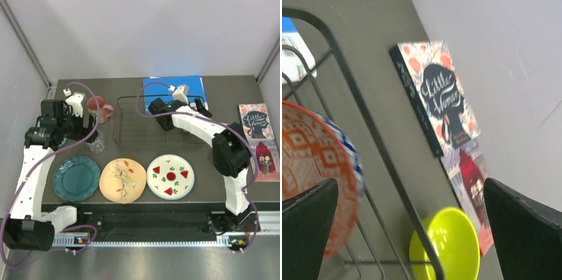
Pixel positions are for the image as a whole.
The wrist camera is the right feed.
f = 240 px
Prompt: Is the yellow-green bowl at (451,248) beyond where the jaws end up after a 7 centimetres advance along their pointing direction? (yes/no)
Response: no

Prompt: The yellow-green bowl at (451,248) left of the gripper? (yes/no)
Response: no

